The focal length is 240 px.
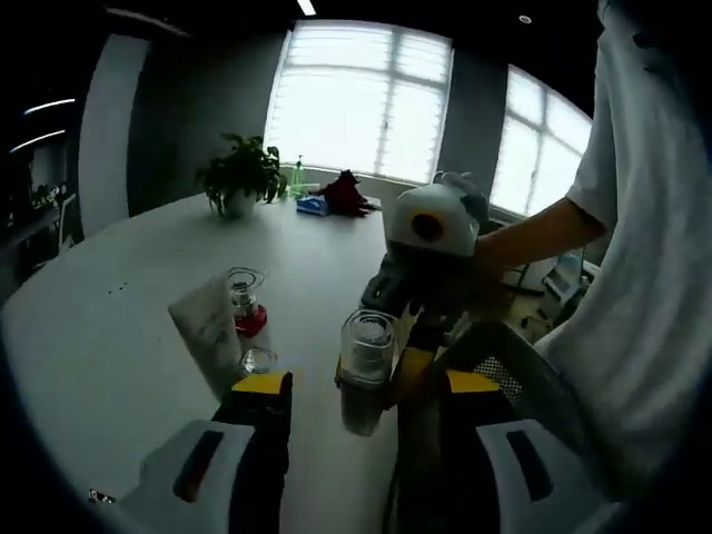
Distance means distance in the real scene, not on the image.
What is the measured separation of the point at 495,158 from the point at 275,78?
8.126ft

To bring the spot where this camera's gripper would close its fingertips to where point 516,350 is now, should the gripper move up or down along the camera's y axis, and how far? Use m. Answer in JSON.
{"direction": "down", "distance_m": 0.035}

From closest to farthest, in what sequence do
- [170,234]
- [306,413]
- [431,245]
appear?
[431,245] < [306,413] < [170,234]

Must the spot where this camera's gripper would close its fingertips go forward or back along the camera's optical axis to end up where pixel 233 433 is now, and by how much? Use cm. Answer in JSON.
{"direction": "back", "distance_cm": 7.0}

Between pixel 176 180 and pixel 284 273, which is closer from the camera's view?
pixel 284 273

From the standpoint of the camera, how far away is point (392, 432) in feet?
0.76

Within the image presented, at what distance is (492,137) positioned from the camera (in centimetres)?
192.6

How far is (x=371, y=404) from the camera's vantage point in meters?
0.13

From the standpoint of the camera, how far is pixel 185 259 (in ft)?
1.61

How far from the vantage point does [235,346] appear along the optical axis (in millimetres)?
166

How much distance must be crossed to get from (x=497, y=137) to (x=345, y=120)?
5.295ft

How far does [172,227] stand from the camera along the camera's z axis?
669mm

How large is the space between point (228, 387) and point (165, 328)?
0.25 m

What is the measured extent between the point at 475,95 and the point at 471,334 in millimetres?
2611

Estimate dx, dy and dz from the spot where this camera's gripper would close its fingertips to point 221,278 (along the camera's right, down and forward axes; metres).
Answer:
(-0.098, -0.042, 0.025)

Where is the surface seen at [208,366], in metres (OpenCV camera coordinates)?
(-0.113, 0.074, 0.136)

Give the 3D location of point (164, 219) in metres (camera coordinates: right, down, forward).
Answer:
(-0.833, -0.200, 0.723)

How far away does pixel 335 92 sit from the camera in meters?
1.88

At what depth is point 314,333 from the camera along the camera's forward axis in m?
0.37

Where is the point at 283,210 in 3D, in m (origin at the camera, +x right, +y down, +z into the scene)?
(-0.365, -0.263, 1.043)

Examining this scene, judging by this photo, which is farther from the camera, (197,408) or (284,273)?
(284,273)

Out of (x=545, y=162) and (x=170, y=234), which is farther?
(x=545, y=162)

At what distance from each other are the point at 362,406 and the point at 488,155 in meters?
2.64

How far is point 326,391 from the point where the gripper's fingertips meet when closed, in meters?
0.19

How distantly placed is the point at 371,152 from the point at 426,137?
591 mm

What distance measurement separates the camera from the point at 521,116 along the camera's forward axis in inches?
69.37

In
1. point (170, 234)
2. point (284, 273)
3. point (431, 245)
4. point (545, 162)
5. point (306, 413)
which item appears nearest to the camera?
point (431, 245)
